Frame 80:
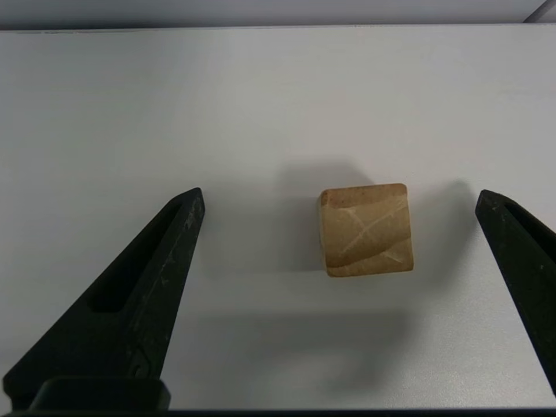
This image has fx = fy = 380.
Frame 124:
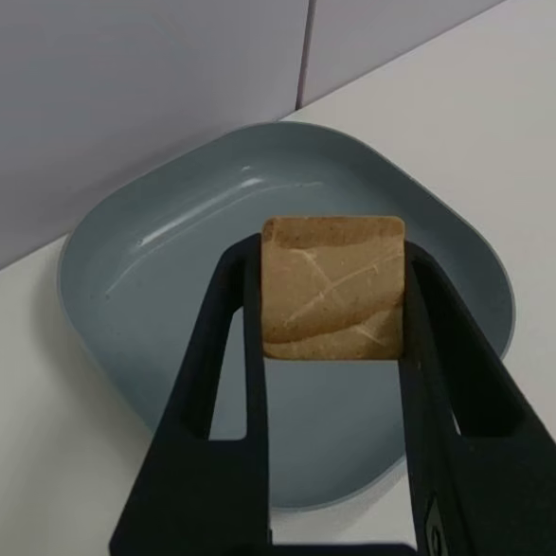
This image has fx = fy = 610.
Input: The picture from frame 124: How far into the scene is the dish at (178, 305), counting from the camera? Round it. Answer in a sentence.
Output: The depth is 22 cm.
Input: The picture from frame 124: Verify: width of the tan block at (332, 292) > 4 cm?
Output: no
